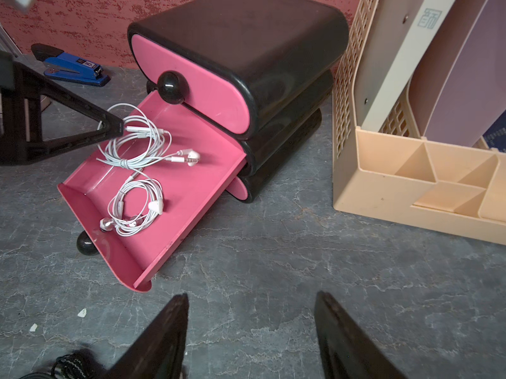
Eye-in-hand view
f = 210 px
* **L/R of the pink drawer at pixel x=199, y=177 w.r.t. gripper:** Left
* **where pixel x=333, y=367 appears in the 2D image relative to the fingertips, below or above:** Below
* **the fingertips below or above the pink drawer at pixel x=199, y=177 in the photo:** Below
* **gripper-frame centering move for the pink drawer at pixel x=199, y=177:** Left by 0.065 meters, down by 0.024 meters
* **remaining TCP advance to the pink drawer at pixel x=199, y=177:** 0.184 meters
